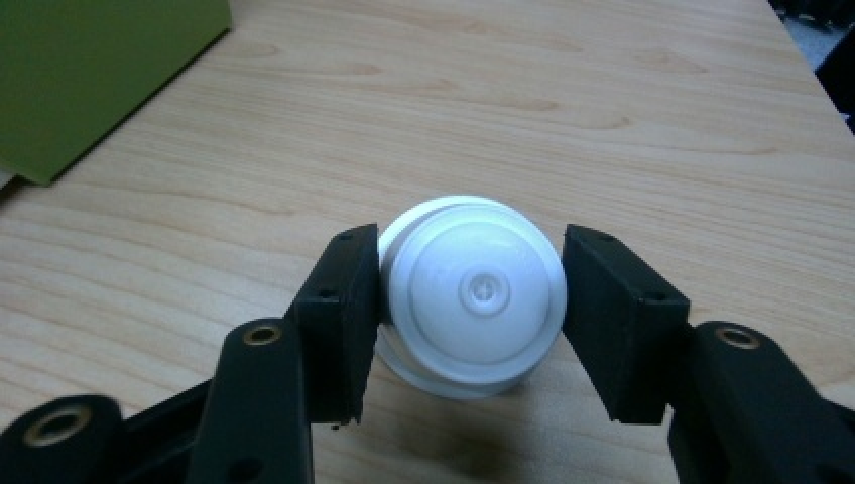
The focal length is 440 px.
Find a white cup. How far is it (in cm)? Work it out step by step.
Position in the image: (472, 283)
Endpoints: (386, 294), (565, 301)
Apparent size = √((565 − 386)² + (301 − 294)²) = 179 px
Real size ≈ 3.6 cm
Distance = focal length × real size ÷ apparent size = 440 × 3.6 ÷ 179 = 8.8 cm
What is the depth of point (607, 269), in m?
0.08
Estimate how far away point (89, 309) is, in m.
0.12
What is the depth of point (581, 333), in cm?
8.8
